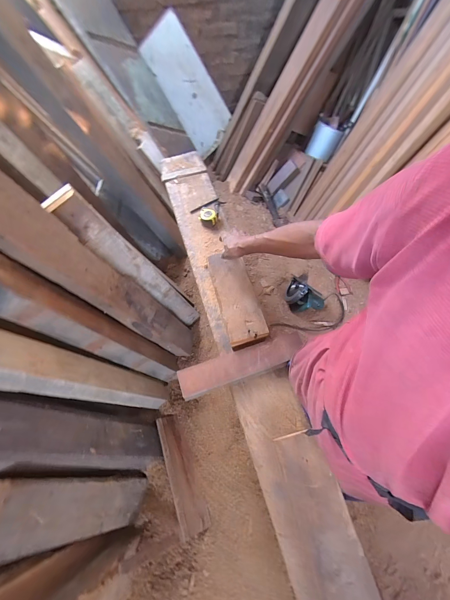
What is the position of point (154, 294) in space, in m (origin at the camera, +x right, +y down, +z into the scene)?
(-0.291, -0.023, 1.038)

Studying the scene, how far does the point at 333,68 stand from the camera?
1.488 m

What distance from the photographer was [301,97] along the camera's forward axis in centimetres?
153.6

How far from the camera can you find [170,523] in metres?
0.857

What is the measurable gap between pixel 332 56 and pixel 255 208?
0.955m

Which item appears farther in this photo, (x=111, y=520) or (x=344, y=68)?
(x=344, y=68)

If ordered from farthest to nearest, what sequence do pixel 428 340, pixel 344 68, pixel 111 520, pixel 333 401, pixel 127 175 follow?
pixel 344 68 → pixel 127 175 → pixel 111 520 → pixel 333 401 → pixel 428 340

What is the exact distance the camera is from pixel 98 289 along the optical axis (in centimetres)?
73.3

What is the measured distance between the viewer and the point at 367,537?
1.056m

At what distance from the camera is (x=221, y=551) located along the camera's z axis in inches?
31.66

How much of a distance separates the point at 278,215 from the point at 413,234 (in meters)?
1.589

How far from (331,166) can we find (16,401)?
1764 millimetres

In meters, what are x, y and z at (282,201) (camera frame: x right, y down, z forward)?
(0.388, -0.664, 1.677)

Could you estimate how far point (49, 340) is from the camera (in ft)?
2.254

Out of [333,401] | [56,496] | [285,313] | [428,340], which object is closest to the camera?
[428,340]

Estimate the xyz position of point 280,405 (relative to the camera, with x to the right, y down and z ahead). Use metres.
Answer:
(0.153, 0.291, 0.690)

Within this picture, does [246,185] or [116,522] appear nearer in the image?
[116,522]

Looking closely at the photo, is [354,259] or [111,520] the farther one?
[111,520]

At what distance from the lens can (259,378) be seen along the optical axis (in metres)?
0.718

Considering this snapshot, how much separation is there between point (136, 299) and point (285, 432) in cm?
62.9

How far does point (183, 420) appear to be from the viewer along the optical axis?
42.12 inches

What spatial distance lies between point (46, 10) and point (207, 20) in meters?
0.691

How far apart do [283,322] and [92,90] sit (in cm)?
139.6
